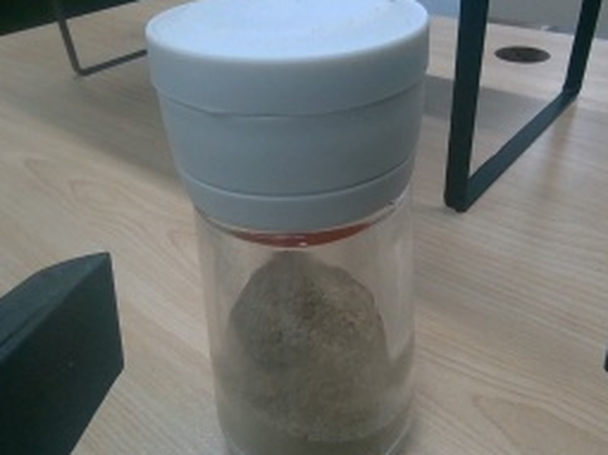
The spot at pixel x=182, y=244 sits 27.3 centimetres from the camera.
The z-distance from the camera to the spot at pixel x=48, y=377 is 7.2 centimetres.
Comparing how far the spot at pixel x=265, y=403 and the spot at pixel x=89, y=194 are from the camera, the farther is the spot at pixel x=89, y=194.
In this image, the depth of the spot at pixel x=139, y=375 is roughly 20.4 centimetres.
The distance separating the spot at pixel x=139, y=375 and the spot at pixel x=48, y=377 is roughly 14.1 centimetres.
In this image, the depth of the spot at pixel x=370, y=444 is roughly 14.9 centimetres.
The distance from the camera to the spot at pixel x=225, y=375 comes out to 14.7 centimetres.
